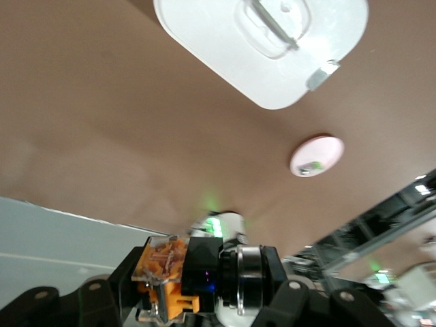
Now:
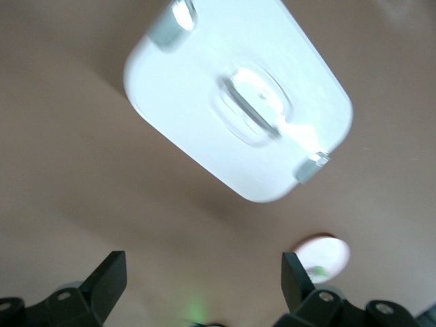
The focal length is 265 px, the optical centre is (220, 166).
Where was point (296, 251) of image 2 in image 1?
[298, 150]
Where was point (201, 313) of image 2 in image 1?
[216, 204]
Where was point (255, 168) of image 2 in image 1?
[271, 79]
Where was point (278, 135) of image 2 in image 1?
[295, 47]
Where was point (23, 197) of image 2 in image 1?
[55, 116]
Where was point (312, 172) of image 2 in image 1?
[322, 79]
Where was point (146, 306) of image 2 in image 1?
[171, 201]
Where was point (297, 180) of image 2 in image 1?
[308, 88]
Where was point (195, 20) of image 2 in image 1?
out of view
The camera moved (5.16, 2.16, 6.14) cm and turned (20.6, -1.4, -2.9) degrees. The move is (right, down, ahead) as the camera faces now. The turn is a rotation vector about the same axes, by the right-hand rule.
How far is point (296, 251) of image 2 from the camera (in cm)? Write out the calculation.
Same point in image 1: (298, 150)
Lens distortion: small
Without the rotation = (298, 150) rotated by (-20.6, 1.4, 2.9) degrees = (307, 252)
Parallax in x = 307 - 296 = 11 px
Pixels from centre = 307 - 220 = 87 px
Depth = (focal length * move right - pixels from centre * move ahead) / parallax = (265 * 5.16 - 87 * 6.14) / 11 = (1367.4 - 534.18) / 11 = 833.22 / 11 = 75.7 cm
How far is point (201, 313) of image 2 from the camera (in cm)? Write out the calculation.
Same point in image 1: (216, 204)
Lens distortion: small
Without the rotation = (216, 204) rotated by (-20.6, 1.4, 2.9) degrees = (218, 311)
Parallax in x = 218 - 201 = 17 px
Pixels from centre = 218 - 220 = -2 px
Depth = (focal length * move right - pixels from centre * move ahead) / parallax = (265 * 5.16 - (-2) * 6.14) / 17 = (1367.4 - (-12.28)) / 17 = 1379.68 / 17 = 81.2 cm
